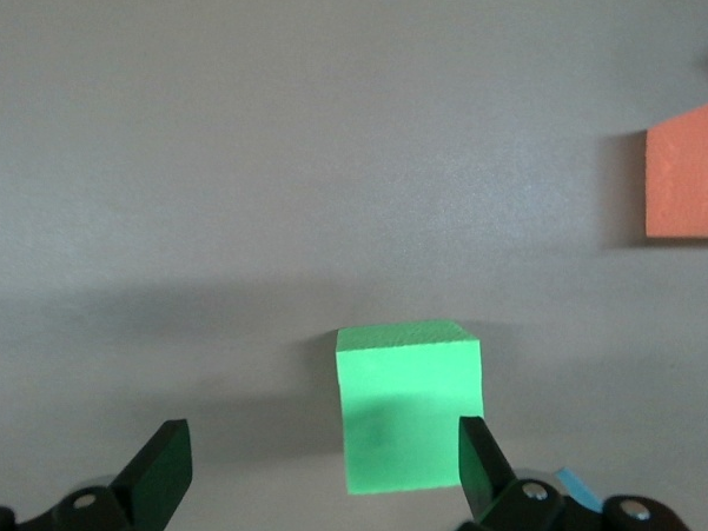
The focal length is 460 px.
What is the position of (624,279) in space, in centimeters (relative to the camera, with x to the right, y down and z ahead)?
(14.9, 0.8, 24.8)

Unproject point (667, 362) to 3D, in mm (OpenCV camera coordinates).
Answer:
(173, 53, 249)

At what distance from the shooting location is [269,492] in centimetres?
24.7

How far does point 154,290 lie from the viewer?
243mm

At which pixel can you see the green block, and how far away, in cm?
(409,406), 18.6 cm

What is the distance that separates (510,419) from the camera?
24.9cm

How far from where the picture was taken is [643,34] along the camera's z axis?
0.244 m

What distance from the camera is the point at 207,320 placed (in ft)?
0.800

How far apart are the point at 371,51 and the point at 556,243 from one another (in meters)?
0.144

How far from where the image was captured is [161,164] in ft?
0.791

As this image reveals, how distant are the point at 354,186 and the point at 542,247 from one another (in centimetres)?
10.7

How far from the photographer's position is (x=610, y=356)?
0.249 metres

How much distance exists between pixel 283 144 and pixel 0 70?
15.4 centimetres

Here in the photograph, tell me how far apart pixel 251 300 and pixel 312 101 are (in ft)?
0.364

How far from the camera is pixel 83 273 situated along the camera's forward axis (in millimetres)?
242
